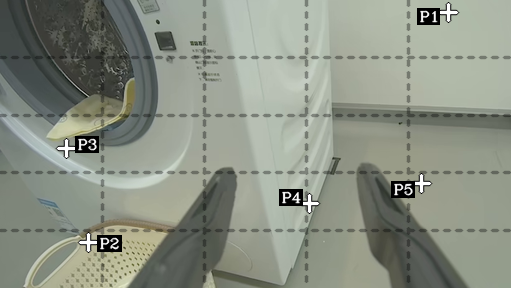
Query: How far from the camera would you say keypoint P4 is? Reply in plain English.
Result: Looks like 68 cm.
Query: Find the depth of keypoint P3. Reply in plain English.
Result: It's 62 cm away.
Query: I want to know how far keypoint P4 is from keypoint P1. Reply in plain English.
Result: Close to 67 cm.
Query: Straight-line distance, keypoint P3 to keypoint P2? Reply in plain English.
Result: 18 cm or so.
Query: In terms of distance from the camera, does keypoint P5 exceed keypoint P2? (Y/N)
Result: Y.
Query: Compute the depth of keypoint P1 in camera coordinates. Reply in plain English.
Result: Roughly 78 cm.
